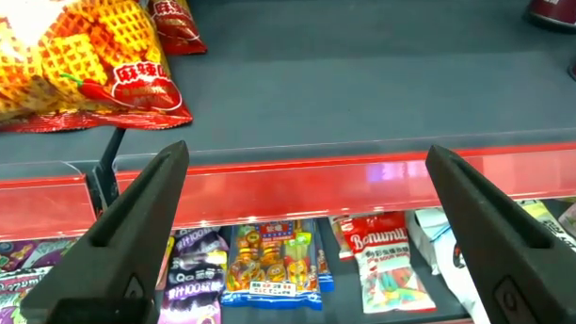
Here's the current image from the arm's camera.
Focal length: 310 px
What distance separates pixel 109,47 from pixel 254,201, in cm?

13.2

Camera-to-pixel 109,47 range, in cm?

19.2

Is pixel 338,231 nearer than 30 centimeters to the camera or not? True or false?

false

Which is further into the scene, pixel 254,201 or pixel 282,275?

pixel 282,275

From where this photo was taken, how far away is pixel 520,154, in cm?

20.6

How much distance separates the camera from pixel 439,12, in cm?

38.5

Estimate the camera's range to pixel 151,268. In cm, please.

8.7

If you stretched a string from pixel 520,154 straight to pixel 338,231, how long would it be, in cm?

41.5

